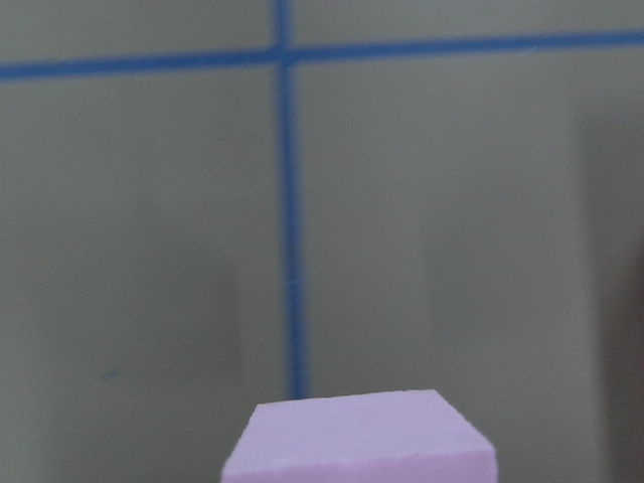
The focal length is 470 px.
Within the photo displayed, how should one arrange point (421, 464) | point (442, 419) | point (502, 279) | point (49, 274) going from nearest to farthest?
point (421, 464) < point (442, 419) < point (49, 274) < point (502, 279)

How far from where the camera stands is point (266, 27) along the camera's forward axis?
29.5 cm

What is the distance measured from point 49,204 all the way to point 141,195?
2.10 inches

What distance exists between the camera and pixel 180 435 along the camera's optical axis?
0.278m

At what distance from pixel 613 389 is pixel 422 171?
18.9cm

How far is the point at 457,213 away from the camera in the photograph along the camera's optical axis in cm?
30.0

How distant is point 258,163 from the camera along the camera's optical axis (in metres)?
0.290

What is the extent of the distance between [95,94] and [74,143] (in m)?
0.033

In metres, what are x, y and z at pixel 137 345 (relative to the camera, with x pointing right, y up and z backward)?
(-0.110, -0.061, -0.278)

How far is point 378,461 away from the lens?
116 mm

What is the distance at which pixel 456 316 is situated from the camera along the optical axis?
296mm

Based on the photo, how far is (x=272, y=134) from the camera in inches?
11.50

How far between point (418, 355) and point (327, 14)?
225 mm

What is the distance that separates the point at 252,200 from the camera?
28.9 cm

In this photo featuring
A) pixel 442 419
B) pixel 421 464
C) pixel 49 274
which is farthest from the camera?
pixel 49 274

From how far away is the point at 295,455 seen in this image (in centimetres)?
12.0

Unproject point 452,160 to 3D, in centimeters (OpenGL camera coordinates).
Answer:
(8.4, 5.4, -30.2)

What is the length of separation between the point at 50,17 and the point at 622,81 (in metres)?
0.372

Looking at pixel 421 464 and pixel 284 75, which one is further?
pixel 284 75

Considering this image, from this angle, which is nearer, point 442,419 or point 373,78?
point 442,419

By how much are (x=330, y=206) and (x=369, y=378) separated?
110 millimetres

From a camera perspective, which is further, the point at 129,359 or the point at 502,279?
the point at 502,279

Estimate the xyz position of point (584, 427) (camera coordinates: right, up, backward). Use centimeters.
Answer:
(16.8, -11.8, -29.9)
